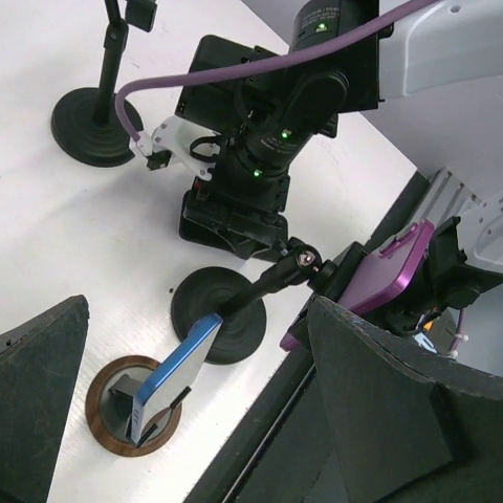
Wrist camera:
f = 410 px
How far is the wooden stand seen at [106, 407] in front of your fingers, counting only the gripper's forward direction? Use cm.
5.3
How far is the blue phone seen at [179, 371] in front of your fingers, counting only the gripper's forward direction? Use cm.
1.7
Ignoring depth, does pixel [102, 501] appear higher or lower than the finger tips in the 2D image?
lower
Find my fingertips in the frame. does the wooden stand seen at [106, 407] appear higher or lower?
lower
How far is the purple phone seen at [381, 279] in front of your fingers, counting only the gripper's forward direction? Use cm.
6.7
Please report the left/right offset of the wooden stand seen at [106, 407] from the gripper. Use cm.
8.7 to the left
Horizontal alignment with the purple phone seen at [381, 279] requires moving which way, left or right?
right
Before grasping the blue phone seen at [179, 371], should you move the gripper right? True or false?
false
